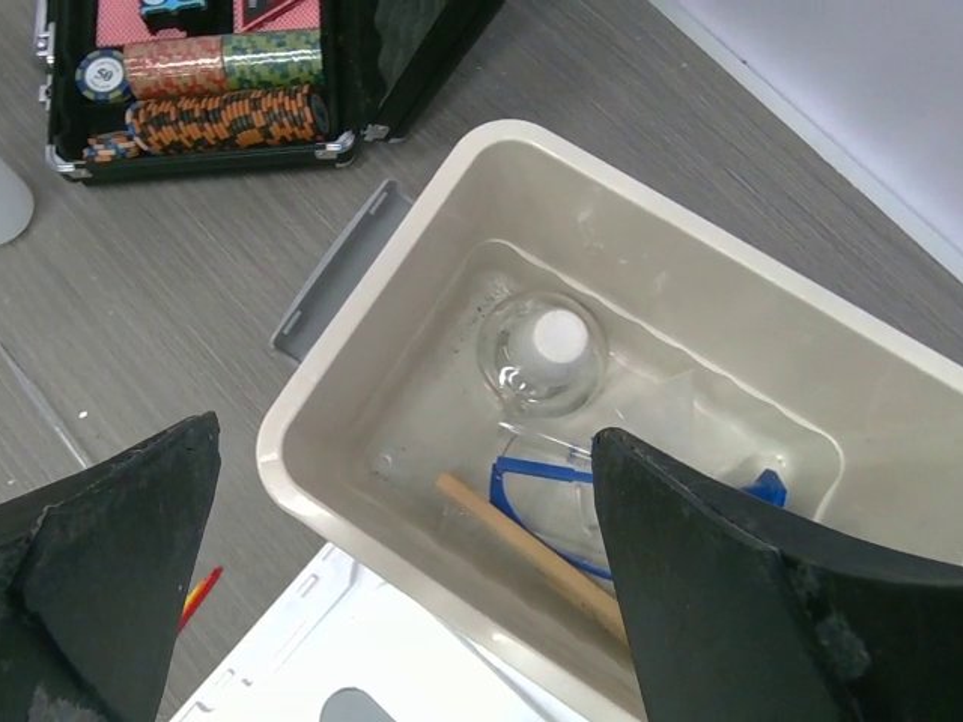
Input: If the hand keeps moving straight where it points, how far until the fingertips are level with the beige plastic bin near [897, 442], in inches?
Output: ~3.8 inches
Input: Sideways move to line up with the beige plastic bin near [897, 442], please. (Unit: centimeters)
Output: Right 25.0 centimeters
